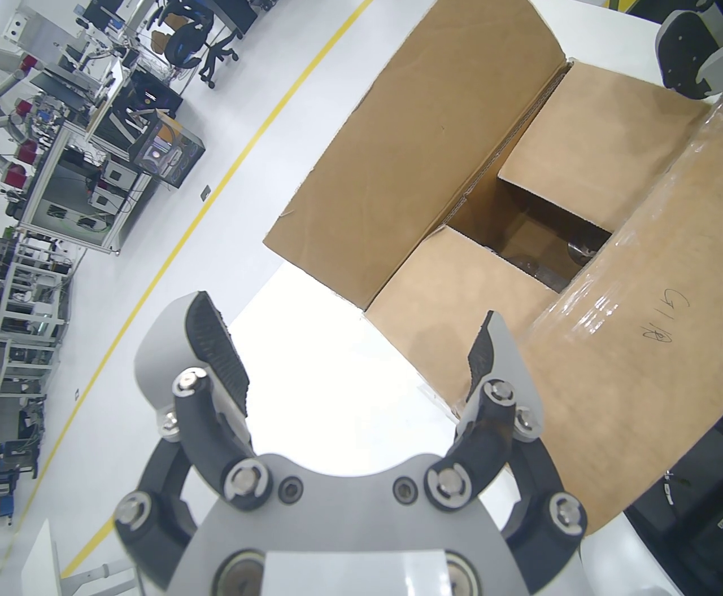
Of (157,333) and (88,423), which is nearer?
(157,333)

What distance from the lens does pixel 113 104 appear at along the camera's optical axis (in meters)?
2.133

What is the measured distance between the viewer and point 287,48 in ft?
6.943

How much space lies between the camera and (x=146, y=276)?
235.8 cm

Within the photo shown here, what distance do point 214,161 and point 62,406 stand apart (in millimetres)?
3256

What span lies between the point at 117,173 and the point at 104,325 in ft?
4.934

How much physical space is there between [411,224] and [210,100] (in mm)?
3395

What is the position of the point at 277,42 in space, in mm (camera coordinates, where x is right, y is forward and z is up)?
(-660, 2236, 2271)

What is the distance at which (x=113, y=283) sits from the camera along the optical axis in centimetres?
274.7

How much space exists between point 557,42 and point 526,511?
37.3cm

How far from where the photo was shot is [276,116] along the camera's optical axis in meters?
1.922

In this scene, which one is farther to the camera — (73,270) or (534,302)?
(73,270)

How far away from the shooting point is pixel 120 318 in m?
2.451

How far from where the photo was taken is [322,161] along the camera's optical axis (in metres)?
0.223

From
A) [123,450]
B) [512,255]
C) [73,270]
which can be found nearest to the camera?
[512,255]

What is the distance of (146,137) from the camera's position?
82.30 inches

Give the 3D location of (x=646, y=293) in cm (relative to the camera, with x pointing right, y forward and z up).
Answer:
(19.9, 16.8, 0.5)

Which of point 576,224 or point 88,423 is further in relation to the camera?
point 88,423

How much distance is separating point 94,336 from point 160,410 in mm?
3772

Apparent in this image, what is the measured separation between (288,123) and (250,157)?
0.372 metres

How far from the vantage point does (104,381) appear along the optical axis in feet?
7.682

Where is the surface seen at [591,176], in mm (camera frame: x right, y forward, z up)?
(215, 228, 112)

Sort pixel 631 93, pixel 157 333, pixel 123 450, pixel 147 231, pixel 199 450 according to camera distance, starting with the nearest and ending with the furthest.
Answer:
pixel 199 450 < pixel 157 333 < pixel 631 93 < pixel 123 450 < pixel 147 231
